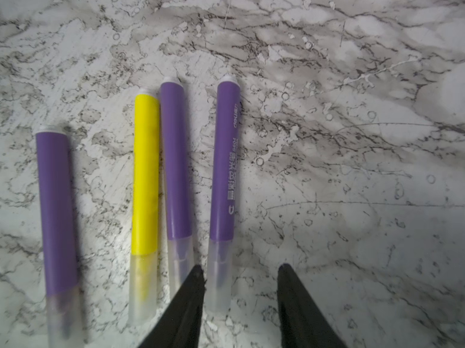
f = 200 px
Depth of the yellow pen at (x=146, y=139) from the viewer? Tell me briefly.
Answer: The yellow pen at (x=146, y=139) has a depth from the camera of 12.9 centimetres.
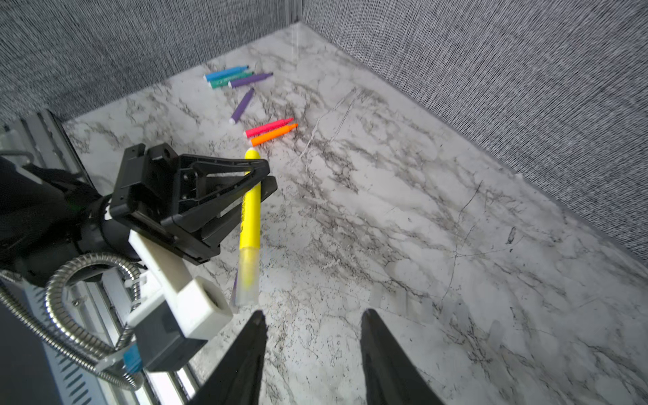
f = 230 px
Depth of the yellow pen at (x=250, y=213) from the viewer? Tell me briefly.
Answer: The yellow pen at (x=250, y=213) has a depth from the camera of 18.7 centimetres.
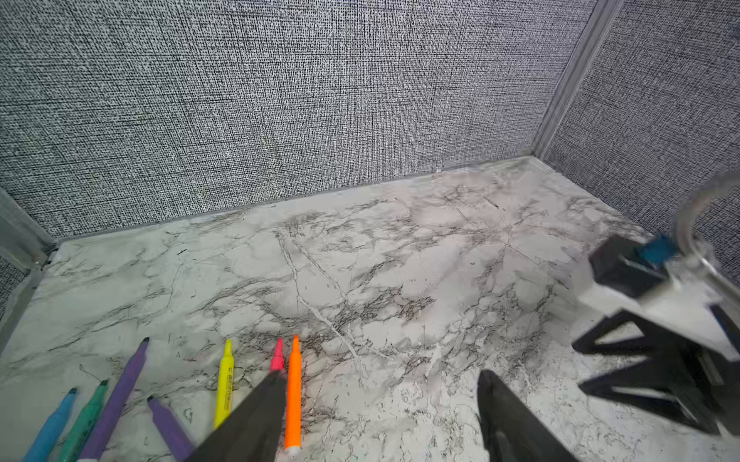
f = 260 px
Depth of the yellow pen at (x=227, y=361) from the viewer? Tell me briefly.
Answer: The yellow pen at (x=227, y=361) has a depth from the camera of 31.3 centimetres.
